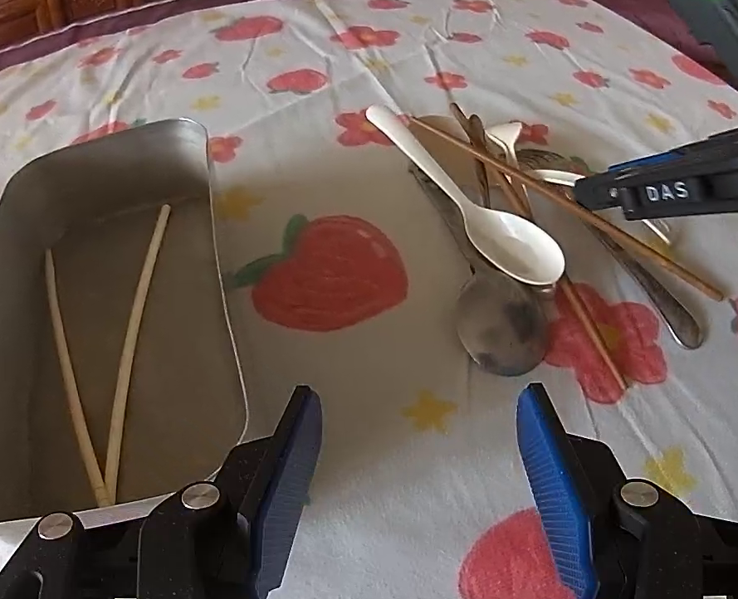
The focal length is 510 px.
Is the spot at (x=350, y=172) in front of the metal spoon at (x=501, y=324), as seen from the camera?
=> no
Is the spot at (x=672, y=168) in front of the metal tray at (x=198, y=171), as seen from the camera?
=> yes
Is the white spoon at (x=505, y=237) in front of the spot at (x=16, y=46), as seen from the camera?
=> yes
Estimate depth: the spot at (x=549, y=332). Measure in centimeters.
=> About 22.7 centimeters.
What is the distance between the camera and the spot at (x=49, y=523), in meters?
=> Its depth is about 0.071 meters.
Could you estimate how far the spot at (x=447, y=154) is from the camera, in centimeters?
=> Somewhere near 30.6 centimeters.
